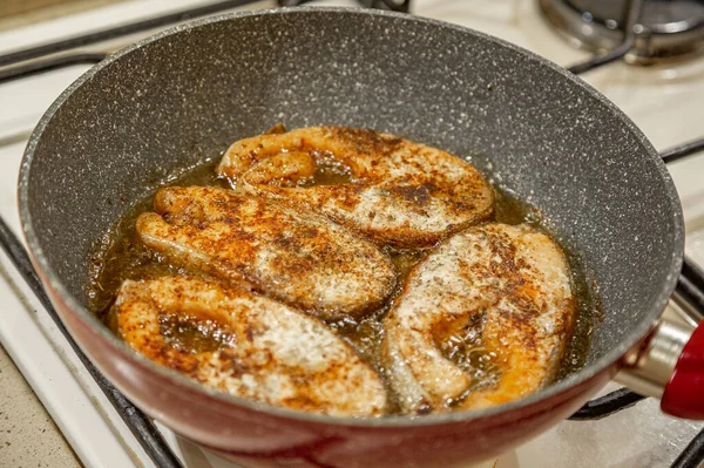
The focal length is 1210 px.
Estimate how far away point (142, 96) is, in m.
0.631
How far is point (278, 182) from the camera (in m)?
0.622
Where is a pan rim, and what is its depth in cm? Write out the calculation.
Location: (346, 420)
Edges: (22, 199), (675, 279)
Size in pixels = sqrt((675 - 22)^2 + (279 - 199)^2) = 658 px
Real size ≈ 25.9 cm
Depth = focal length * real size / size in pixels = 1210 * 25.9 / 658 = 47.6 cm
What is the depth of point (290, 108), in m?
0.687
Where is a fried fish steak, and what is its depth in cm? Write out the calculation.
Location: (251, 347)
Edges: (117, 298), (385, 397)
Size in pixels = sqrt((385 - 117)^2 + (397 - 298)^2) = 286 px
Real size ≈ 12.2 cm
Depth = focal length * real size / size in pixels = 1210 * 12.2 / 286 = 51.6 cm
